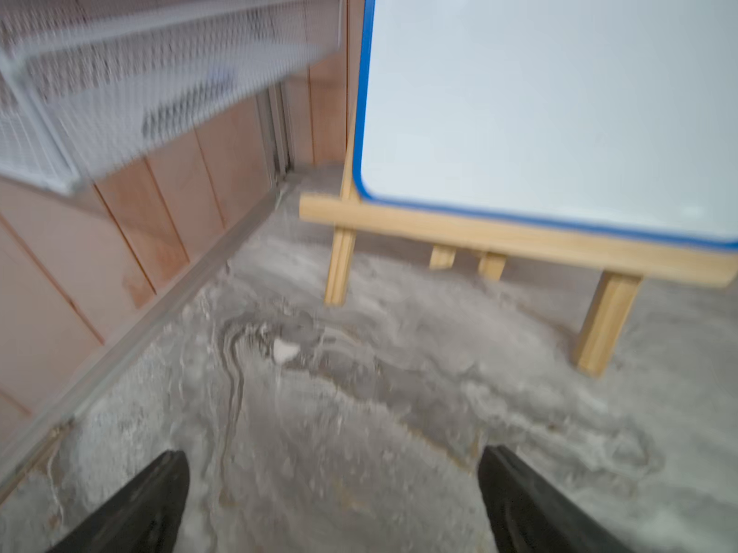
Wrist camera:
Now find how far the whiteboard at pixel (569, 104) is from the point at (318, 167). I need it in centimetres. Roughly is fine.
33 cm.
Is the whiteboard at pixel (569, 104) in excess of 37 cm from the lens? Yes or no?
No.
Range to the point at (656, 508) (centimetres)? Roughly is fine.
17 cm.
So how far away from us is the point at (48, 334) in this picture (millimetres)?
225 mm.
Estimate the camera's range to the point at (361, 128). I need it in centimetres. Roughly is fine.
19 cm.
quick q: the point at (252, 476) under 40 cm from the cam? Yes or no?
Yes.
